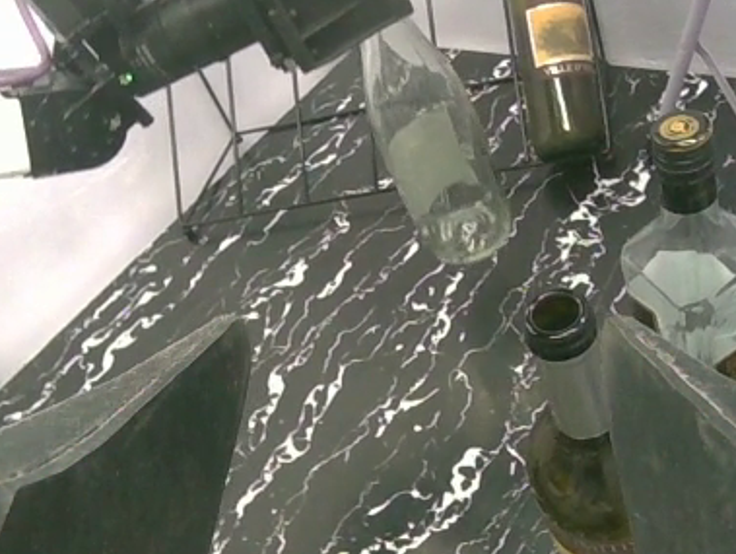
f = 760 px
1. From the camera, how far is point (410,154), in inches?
23
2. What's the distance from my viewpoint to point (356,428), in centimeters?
66
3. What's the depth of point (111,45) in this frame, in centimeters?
51
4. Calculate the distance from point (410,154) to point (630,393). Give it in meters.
0.47
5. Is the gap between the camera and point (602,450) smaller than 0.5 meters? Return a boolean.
True
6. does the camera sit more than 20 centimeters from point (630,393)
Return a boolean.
False
